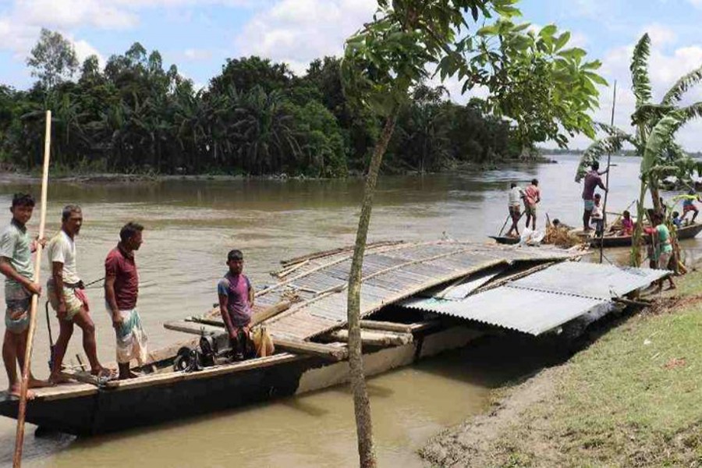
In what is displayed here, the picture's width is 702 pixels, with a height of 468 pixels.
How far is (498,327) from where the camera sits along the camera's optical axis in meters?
7.93

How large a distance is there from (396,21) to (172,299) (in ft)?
32.0

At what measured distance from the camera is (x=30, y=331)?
4.81m

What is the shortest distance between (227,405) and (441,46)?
4552mm

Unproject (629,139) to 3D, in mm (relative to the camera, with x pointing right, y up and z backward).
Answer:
(4742, 1616, -11797)

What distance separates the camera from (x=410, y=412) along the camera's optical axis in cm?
720

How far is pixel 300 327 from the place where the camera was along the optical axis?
7.75m

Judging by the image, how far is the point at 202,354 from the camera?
6754 millimetres

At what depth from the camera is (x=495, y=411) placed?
6.57 meters

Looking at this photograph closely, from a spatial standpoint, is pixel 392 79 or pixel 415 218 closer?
pixel 392 79

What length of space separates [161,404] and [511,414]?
3198mm

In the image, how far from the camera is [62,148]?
159ft

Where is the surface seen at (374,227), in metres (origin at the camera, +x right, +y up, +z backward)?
(0.79, 0.23, -23.78)

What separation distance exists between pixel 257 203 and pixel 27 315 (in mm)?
26380

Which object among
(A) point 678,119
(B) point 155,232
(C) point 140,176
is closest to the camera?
(A) point 678,119

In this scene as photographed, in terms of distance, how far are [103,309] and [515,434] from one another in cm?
805

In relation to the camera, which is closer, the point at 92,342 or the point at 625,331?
the point at 92,342

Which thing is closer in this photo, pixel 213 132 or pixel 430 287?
pixel 430 287

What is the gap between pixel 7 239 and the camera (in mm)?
5160

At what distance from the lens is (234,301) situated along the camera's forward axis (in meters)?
6.94

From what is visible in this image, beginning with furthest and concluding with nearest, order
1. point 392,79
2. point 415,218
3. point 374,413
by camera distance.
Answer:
point 415,218 > point 374,413 > point 392,79

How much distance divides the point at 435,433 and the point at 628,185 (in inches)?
2165

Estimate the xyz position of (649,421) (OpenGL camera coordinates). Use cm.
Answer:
(217, -136, -503)
